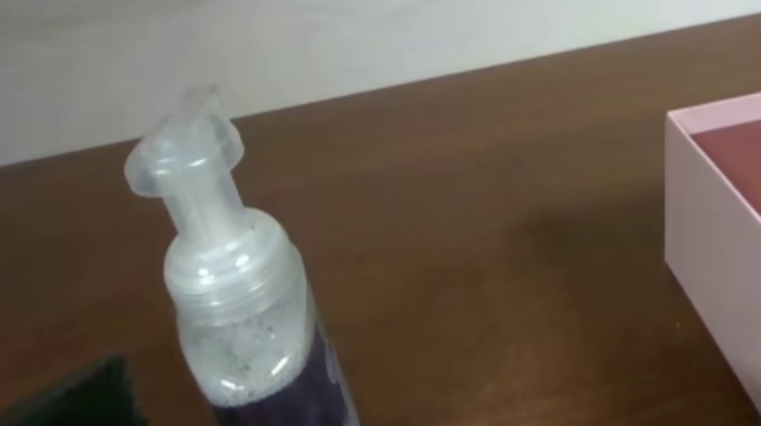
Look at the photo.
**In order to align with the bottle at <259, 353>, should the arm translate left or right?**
Left

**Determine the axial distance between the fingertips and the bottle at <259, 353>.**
Roughly 3.3 inches

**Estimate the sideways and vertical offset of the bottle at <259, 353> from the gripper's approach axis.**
2.4 inches to the left, 2.9 inches down

